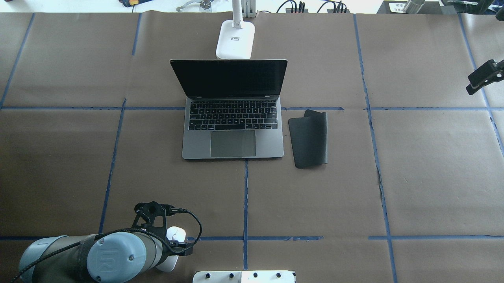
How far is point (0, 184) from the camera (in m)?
0.797
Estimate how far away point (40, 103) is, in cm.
89.5
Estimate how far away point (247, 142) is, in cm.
85.0
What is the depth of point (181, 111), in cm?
89.3
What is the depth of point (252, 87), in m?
0.909
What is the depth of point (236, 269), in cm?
72.2
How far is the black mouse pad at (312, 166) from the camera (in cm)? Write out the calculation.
Endpoints: (297, 168), (327, 163)
True size ≈ 9.0 cm
Apparent size = √((327 − 297)² + (168 − 163)²) = 30 px
Focal length ≈ 280 px
Depth = focal length × true size ÷ apparent size = 280 × 9.0 ÷ 30 = 84.0 cm
